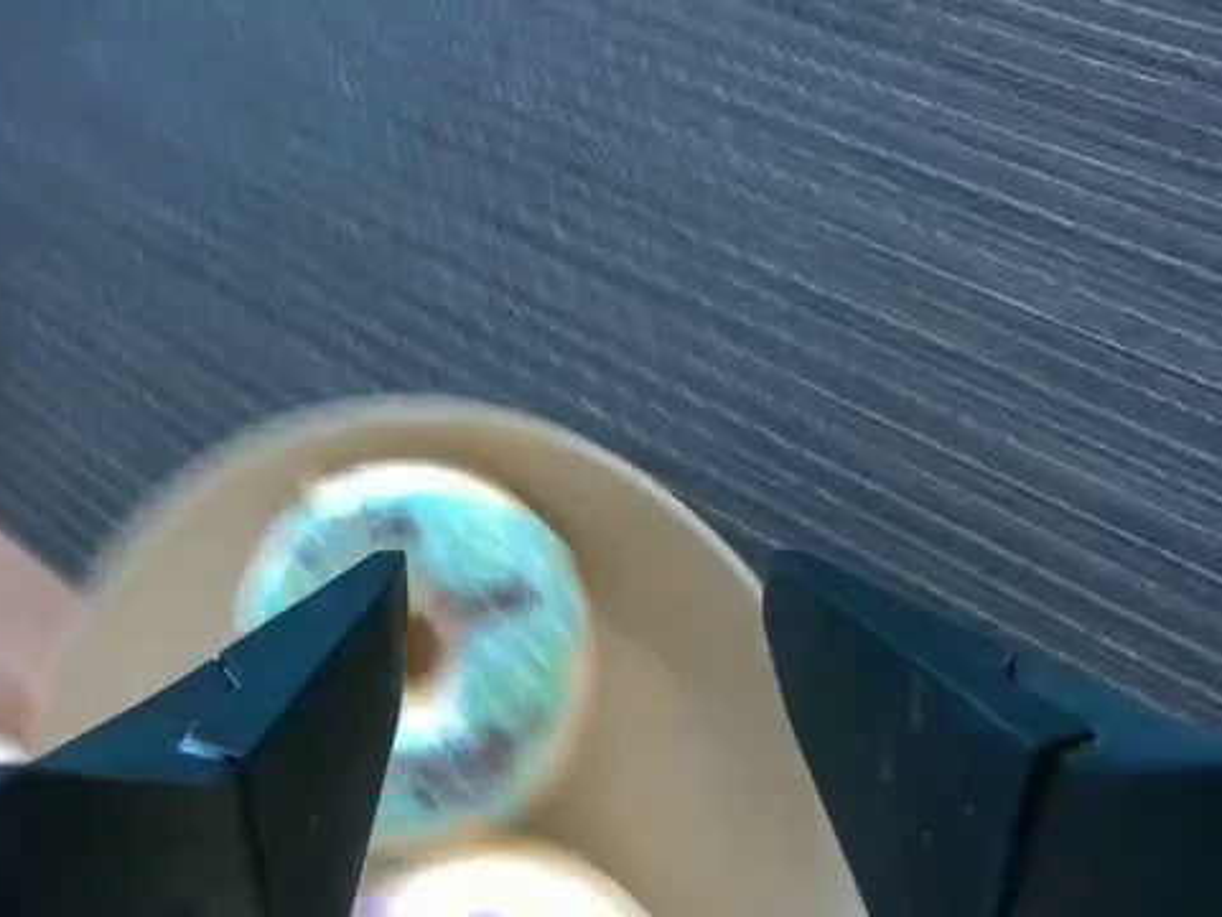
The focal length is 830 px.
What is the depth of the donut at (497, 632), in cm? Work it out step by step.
True size ≈ 8.5 cm
Opposite edges: (333, 474), (531, 798)
Size in the image = √((531 - 333)² + (798 - 474)²) = 380 px
Distance = focal length · true size / size in the image = 830 · 8.5 / 380 = 18.6 cm
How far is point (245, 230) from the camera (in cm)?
24.6
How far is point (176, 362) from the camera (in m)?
0.24
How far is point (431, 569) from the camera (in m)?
0.18
